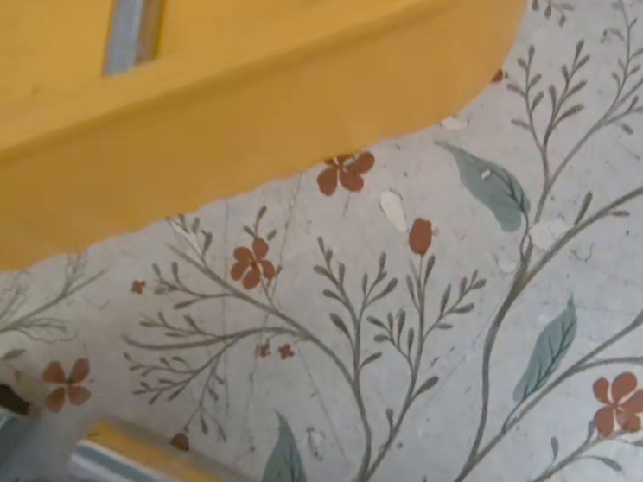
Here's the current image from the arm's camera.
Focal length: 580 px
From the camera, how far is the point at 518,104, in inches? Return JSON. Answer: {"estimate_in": 6.4}
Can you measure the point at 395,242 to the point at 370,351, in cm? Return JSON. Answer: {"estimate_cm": 2.9}
